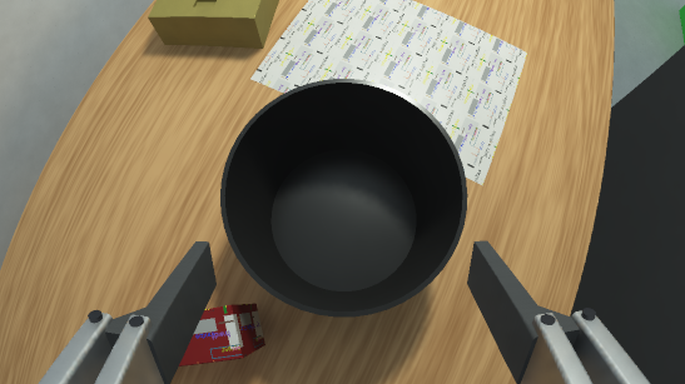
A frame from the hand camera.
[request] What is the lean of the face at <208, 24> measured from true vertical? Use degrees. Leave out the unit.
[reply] 0
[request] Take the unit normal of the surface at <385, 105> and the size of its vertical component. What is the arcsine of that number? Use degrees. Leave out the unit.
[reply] 4
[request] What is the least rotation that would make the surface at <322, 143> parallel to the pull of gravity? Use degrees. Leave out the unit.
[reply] 12
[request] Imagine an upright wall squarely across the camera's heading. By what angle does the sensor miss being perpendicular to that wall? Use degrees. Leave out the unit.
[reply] 15
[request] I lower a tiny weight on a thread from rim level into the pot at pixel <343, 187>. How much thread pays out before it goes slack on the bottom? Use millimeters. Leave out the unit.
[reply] 111
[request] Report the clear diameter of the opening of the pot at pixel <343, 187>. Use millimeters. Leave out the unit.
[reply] 180
